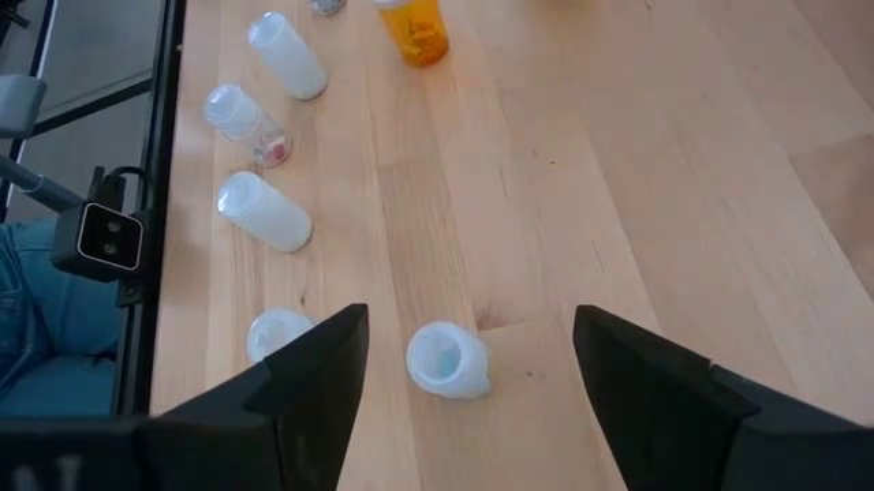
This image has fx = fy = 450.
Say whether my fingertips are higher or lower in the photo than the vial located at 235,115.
lower

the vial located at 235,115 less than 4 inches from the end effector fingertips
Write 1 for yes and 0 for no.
0

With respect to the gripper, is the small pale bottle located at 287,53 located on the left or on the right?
left

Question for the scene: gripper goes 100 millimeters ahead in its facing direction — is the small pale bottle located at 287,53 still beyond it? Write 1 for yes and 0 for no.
1

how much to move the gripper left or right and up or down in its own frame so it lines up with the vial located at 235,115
5.8 inches left / 1.3 inches up

